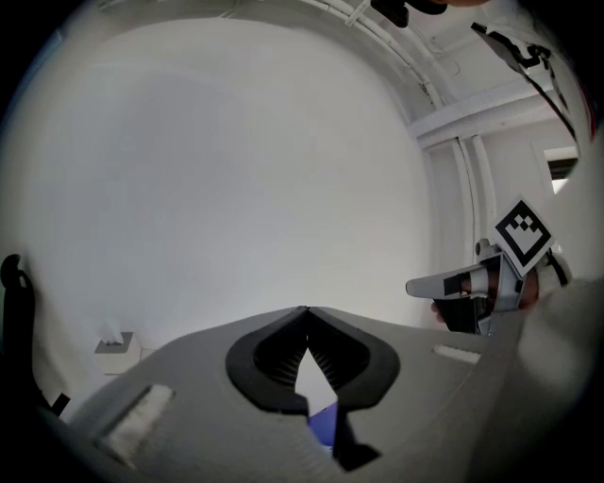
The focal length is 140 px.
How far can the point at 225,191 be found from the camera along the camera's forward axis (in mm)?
358

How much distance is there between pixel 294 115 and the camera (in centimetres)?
43.8

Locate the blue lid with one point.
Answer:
(326, 423)

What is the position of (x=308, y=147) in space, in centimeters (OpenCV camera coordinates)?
(2.0, -32.8, 46.3)

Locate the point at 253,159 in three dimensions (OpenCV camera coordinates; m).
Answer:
(-0.149, -0.239, 0.387)

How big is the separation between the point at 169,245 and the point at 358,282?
0.670m

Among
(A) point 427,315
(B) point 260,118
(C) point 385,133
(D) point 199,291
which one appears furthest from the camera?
(A) point 427,315

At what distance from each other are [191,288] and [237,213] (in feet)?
0.809

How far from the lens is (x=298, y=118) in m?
0.445

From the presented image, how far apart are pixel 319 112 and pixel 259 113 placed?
10.31 inches

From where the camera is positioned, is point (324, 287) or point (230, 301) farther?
point (324, 287)

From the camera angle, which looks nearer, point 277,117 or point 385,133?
point 277,117

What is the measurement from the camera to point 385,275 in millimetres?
651

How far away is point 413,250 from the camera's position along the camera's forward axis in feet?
2.577

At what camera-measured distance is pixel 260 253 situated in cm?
40.3

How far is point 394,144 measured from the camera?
28.23 inches

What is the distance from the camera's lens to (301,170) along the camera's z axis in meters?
0.453

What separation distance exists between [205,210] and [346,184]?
1.644 feet
